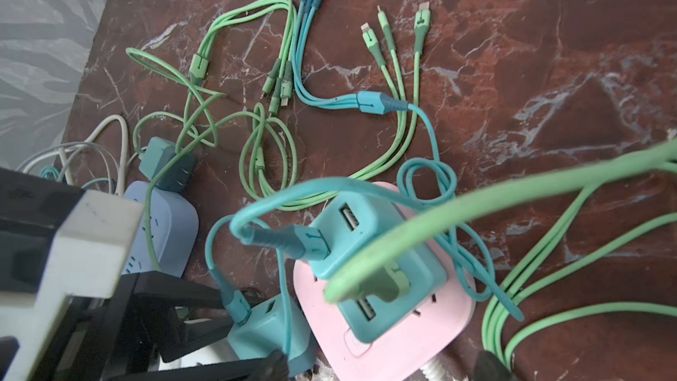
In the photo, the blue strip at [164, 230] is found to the left of the gripper.
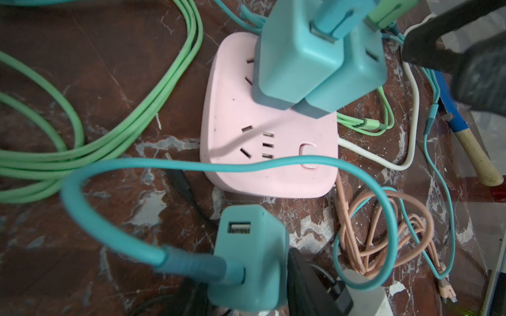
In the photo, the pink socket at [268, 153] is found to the right of the gripper.
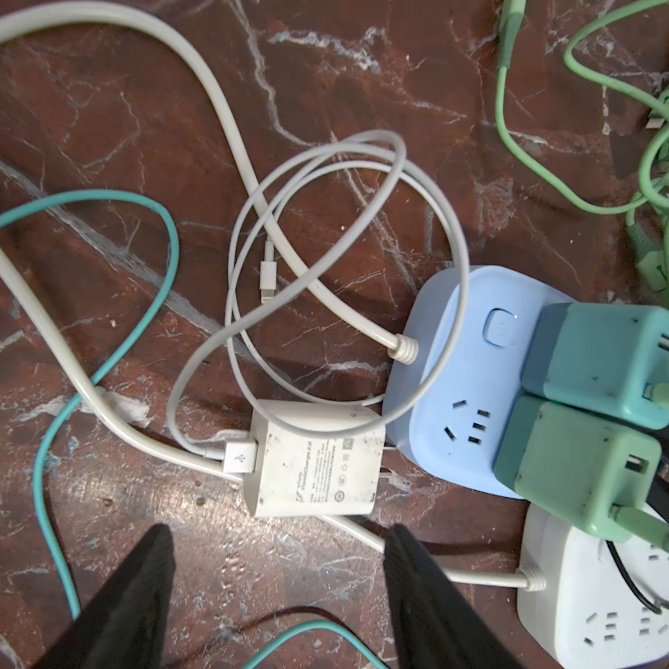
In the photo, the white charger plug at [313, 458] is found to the right of the gripper.
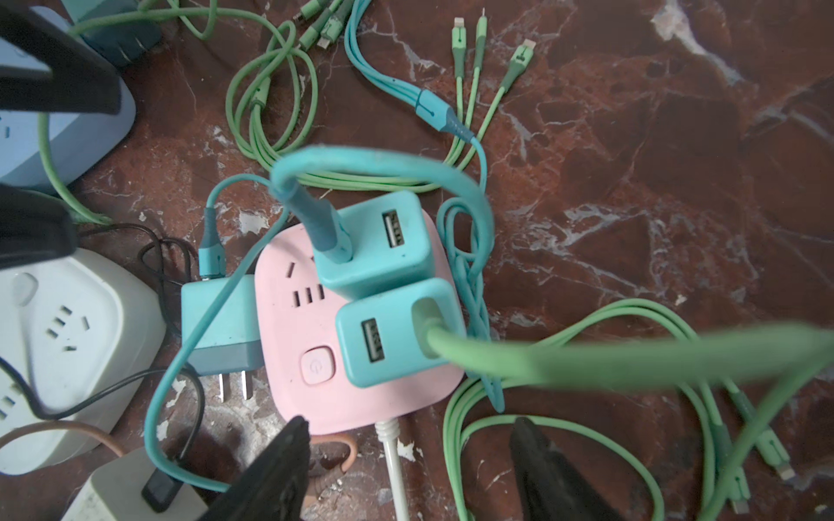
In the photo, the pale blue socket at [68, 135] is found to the left of the gripper.
